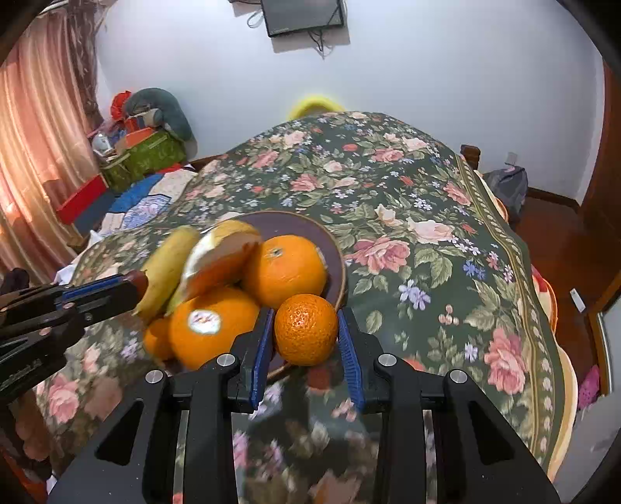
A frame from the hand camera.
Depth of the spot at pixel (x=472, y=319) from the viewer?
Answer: 6.2 inches
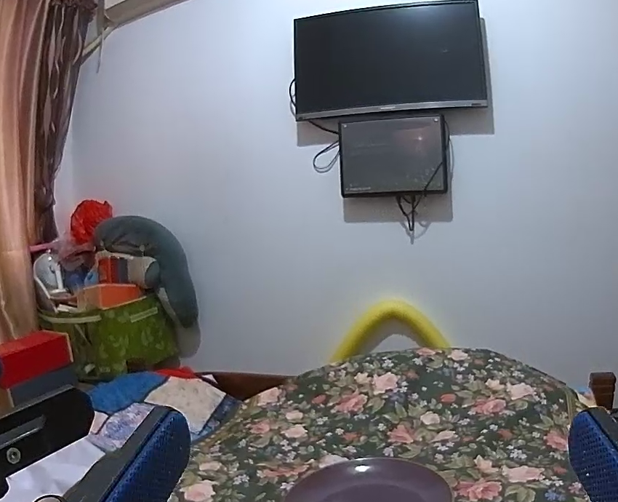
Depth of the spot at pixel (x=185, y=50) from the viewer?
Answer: 76.0 inches
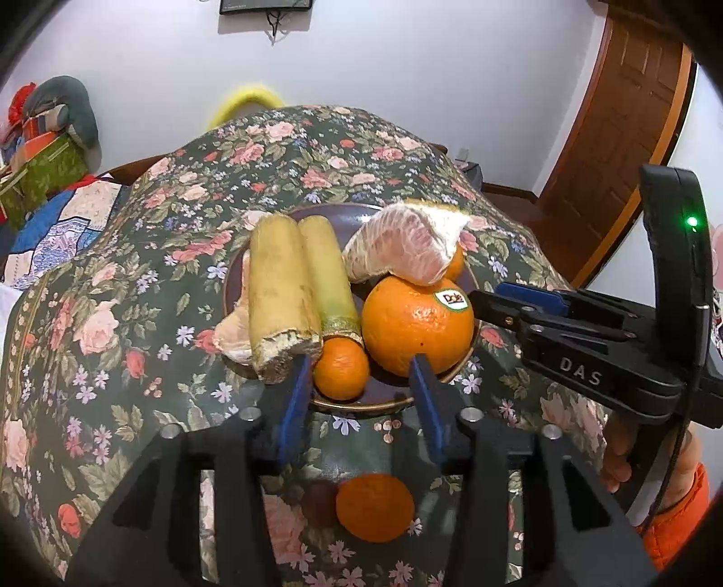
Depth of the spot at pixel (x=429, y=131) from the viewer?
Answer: 54.7 inches
